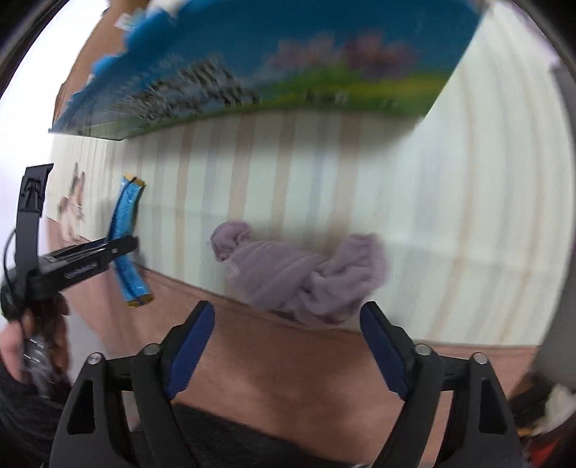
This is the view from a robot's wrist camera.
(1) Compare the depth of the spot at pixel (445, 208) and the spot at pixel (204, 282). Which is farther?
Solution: the spot at pixel (204, 282)
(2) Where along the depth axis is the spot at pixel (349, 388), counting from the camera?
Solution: approx. 16.3 cm
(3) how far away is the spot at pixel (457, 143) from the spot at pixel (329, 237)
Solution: approx. 11.9 cm
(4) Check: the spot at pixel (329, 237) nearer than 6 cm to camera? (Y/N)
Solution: N
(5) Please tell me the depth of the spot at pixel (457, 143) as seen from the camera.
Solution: approx. 10.8 cm
